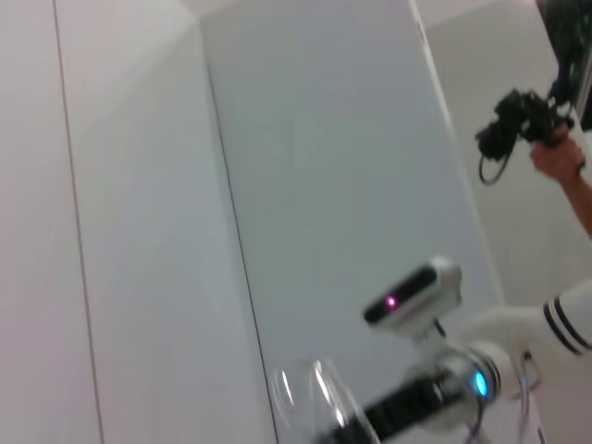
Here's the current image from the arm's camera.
Is the camera closer to pixel (126,377) than to pixel (508,251)? -> yes
So how far away from us is pixel (138,143) in this picture? Reply in plain English. -> About 77.7 centimeters from the camera.
Need depth of pixel (463,311) from the camera. Reply in plain English. -> The camera is 77.8 centimeters from pixel (463,311).
Tell me: pixel (527,18) or pixel (308,48), which is nearer the camera? Reply in plain English. -> Pixel (308,48), I think.
Depth estimate for pixel (441,63), please. Reply in plain English. -> 215.9 centimeters.
